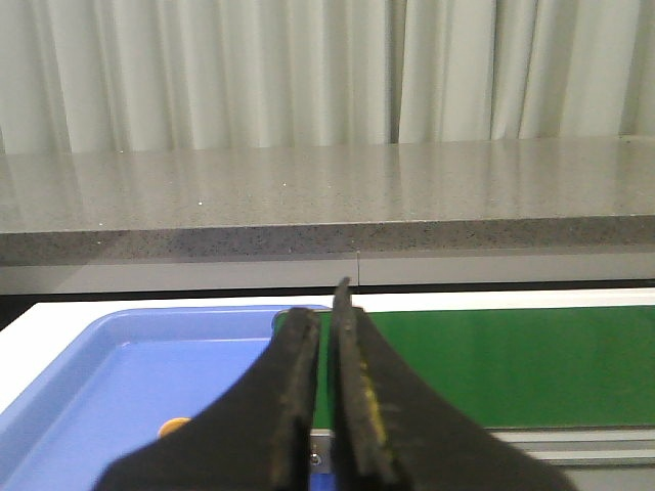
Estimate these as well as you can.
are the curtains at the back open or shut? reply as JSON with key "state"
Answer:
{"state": "shut"}
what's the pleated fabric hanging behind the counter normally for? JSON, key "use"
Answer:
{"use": "blocking light and giving privacy"}
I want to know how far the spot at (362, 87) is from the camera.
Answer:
113.7 centimetres, roughly.
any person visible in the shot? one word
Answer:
No
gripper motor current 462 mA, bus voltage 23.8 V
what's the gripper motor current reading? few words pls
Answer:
462 mA
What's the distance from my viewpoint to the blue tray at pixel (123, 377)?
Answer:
Its depth is about 47.9 centimetres.
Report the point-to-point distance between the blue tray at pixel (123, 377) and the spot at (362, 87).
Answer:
Just about 84.5 centimetres.
